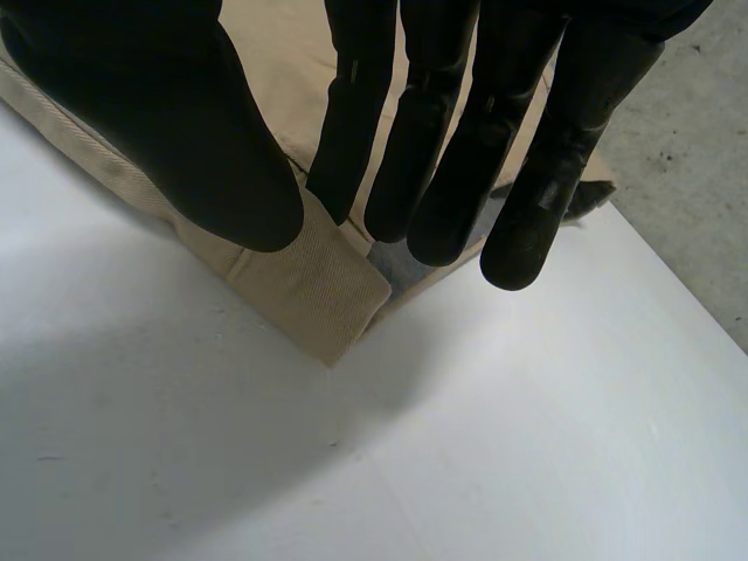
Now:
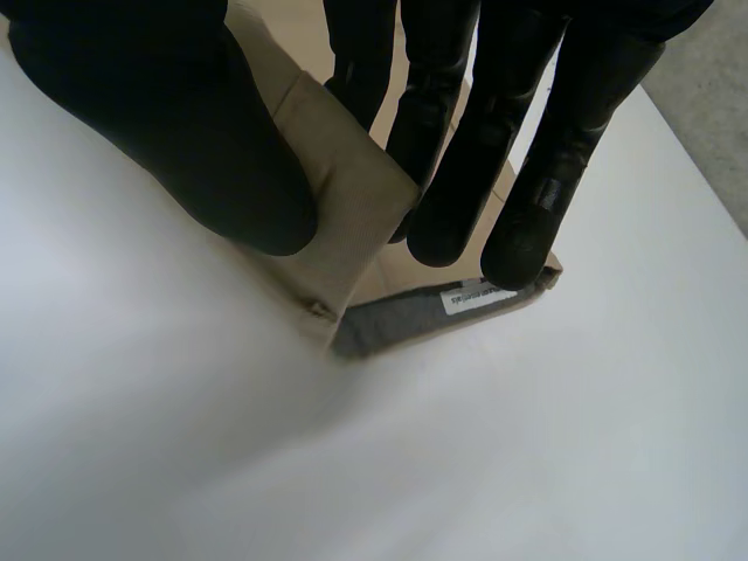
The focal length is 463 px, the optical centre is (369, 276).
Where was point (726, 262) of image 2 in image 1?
[668, 299]
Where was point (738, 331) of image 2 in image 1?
[711, 382]
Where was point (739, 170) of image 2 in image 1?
[652, 197]
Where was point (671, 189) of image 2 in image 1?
[591, 218]
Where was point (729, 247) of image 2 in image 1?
[665, 282]
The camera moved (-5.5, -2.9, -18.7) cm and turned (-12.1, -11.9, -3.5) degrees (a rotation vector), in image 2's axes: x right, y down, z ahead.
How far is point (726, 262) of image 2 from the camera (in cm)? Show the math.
In image 1: (668, 299)
Lens distortion: small
Without the rotation = (668, 299) rotated by (12.1, 11.9, 3.5) degrees = (832, 221)
Parallax in x = 832 - 726 = 106 px
Pixels from centre = 832 - 369 = 463 px
Depth = (focal length * move right - pixels from centre * move ahead) / parallax = (463 * (-5.5) - 463 * (-18.7)) / 106 = (-2546.5 - (-8658.1)) / 106 = 6111.6 / 106 = 57.7 cm
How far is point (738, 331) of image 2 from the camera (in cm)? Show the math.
In image 1: (711, 382)
Lens distortion: small
Without the rotation = (711, 382) rotated by (12.1, 11.9, 3.5) degrees = (867, 320)
Parallax in x = 867 - 738 = 129 px
Pixels from centre = 867 - 369 = 498 px
Depth = (focal length * move right - pixels from centre * move ahead) / parallax = (463 * (-5.5) - 498 * (-18.7)) / 129 = (-2546.5 - (-9312.6)) / 129 = 6766.1 / 129 = 52.5 cm
